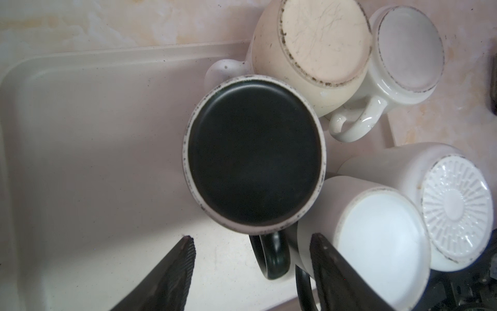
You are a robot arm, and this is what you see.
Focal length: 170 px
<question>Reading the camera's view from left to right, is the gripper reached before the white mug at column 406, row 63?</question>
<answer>yes</answer>
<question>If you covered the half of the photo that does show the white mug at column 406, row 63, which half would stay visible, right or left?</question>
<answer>left</answer>
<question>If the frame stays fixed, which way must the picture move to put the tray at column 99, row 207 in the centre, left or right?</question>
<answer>right</answer>
